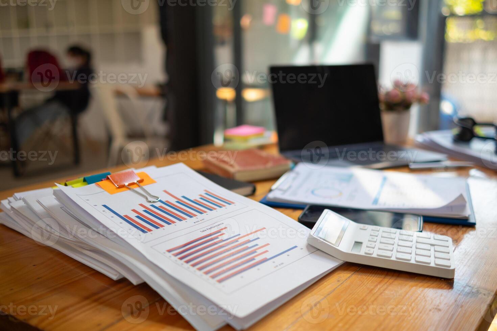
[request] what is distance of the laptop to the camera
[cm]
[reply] 95.3
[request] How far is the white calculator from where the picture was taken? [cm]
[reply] 56.3
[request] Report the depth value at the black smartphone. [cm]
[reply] 63.7
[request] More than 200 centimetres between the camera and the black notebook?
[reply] No
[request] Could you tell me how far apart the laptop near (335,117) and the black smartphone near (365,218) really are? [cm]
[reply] 34.5
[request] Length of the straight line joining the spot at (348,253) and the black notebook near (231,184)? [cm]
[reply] 22.0
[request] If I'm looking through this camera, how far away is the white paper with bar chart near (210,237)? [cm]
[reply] 55.9
